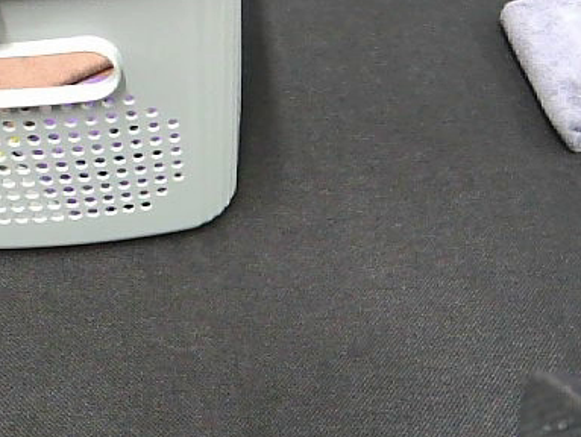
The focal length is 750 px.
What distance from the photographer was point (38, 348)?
0.395 meters

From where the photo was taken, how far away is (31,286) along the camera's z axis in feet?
1.384

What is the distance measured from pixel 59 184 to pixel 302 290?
146 mm

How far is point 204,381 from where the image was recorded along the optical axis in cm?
38.5

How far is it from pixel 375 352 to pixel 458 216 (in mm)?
112

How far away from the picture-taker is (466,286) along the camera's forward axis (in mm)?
431

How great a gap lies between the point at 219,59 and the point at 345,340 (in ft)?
0.531

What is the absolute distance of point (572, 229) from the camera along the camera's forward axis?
1.512ft

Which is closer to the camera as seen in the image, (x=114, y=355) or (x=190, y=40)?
(x=190, y=40)

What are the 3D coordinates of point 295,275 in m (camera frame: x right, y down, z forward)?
(0.003, 0.033, 0.431)

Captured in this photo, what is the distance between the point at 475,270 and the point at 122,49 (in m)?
0.234

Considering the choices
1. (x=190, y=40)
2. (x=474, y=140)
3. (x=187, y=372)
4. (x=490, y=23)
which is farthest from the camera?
(x=490, y=23)

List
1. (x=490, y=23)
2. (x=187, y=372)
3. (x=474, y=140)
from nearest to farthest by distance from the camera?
(x=187, y=372) < (x=474, y=140) < (x=490, y=23)

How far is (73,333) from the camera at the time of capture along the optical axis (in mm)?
401

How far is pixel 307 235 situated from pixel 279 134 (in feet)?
0.295

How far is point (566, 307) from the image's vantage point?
42.4 centimetres

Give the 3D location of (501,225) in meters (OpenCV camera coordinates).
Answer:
(0.125, 0.004, 0.461)

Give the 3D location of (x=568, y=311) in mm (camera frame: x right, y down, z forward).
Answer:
(149, 51, 422)

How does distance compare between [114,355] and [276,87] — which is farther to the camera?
[276,87]

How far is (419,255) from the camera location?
17.43 inches

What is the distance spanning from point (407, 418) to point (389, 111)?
22.7cm

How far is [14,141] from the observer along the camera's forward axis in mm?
363

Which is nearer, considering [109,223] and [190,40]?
[190,40]
